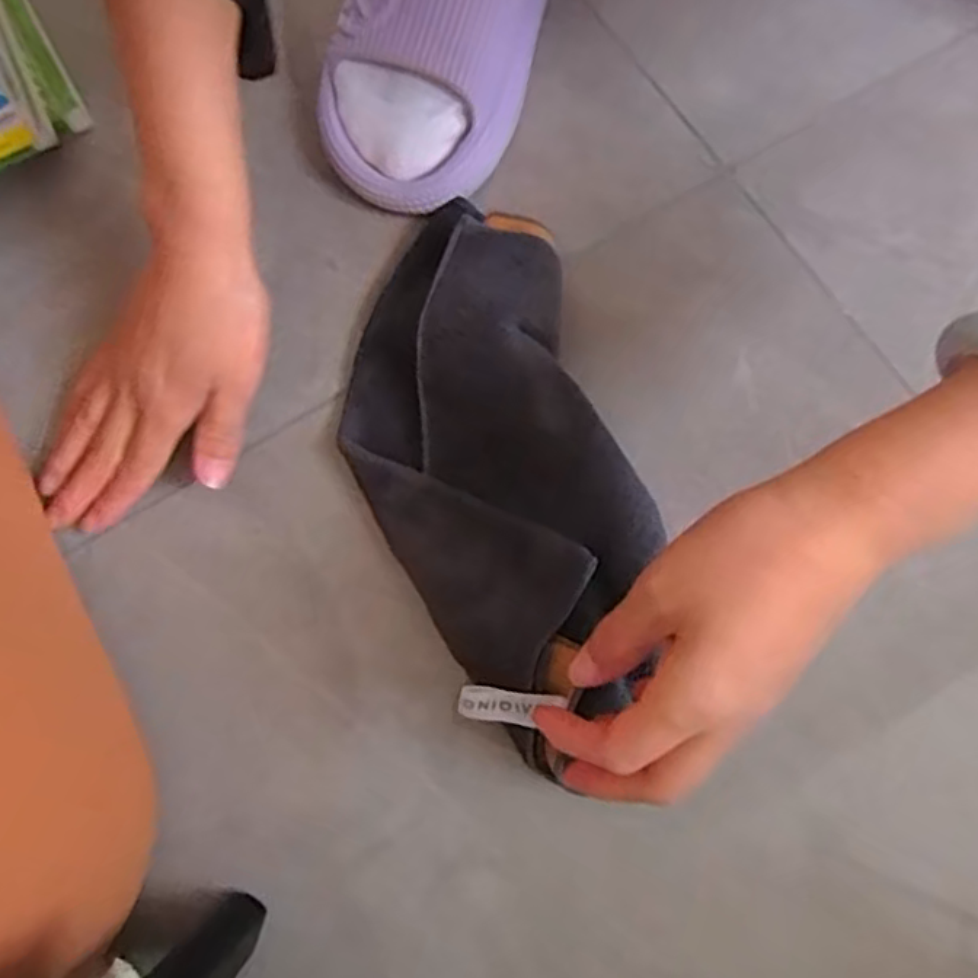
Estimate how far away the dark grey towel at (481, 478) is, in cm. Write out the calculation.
Edge pixels: (399, 265), (567, 694)
Real size ≈ 22.4 cm
Apparent size = sqrt((567 - 399)^2 + (694 - 265)^2) = 461 px
Focal length ≈ 810 px
Depth = focal length * real size / apparent size = 810 * 22.4 / 461 = 39.4 cm
